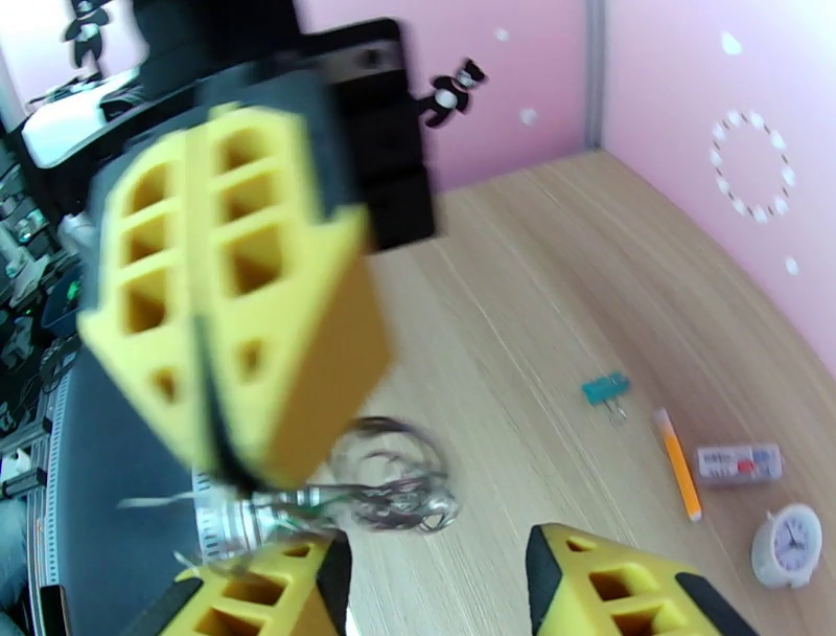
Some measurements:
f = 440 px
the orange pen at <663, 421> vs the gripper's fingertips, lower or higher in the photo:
higher
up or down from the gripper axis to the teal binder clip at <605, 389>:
down
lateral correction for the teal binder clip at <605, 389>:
right
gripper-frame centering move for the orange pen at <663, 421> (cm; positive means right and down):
[25.7, 20.6]
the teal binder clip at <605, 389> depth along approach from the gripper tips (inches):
13.0
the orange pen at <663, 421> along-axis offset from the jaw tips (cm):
28.3
